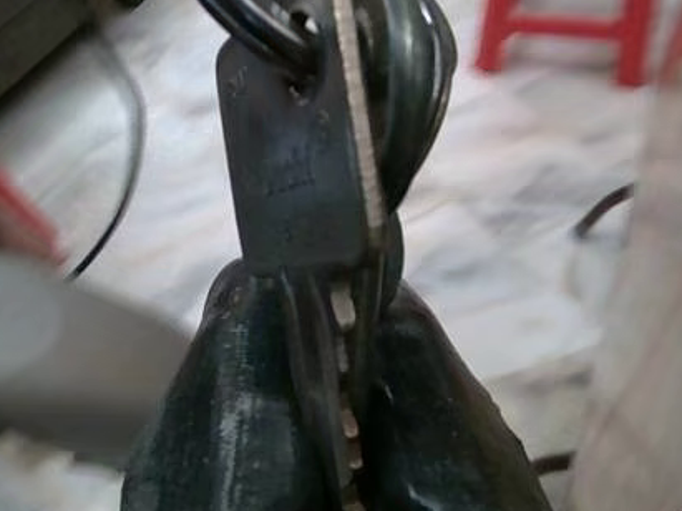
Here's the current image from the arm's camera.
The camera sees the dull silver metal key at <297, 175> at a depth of 7 cm.
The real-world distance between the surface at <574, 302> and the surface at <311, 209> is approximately 100 cm.
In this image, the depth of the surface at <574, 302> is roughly 100 cm.
